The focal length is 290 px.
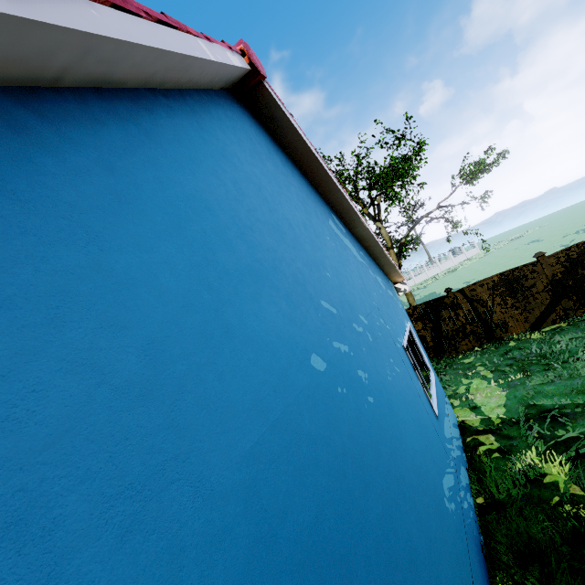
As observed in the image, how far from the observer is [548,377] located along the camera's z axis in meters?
7.45

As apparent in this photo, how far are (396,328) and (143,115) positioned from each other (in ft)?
16.5

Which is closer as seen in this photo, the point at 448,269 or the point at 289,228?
the point at 289,228

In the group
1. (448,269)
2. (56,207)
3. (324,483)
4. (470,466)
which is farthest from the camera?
(448,269)

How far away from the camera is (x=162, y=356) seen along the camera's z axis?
3.78 ft

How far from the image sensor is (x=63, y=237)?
3.35ft

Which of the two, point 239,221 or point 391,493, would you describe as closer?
point 239,221

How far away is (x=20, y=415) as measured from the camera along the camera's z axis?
75 centimetres

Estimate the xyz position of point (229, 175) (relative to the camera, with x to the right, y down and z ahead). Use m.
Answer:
(-0.49, -0.91, 2.29)

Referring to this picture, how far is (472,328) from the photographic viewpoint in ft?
37.2

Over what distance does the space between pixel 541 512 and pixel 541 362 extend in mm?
5201

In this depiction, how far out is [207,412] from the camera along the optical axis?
4.00 ft

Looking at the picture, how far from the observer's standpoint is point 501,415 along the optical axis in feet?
22.2

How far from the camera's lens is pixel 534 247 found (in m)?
31.6

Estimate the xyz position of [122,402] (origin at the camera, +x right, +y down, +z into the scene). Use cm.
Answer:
(-56, 36, 96)

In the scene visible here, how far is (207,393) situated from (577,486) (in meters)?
6.45

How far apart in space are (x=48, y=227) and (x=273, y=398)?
1256 mm

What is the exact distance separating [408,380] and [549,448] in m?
3.54

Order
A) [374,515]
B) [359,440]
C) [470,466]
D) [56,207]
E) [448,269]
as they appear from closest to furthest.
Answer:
[56,207]
[374,515]
[359,440]
[470,466]
[448,269]

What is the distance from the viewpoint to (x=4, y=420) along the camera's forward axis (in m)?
0.72

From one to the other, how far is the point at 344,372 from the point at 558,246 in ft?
109

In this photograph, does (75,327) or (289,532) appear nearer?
(75,327)

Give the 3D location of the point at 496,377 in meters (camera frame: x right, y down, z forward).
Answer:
(6.04, 2.50, 8.65)
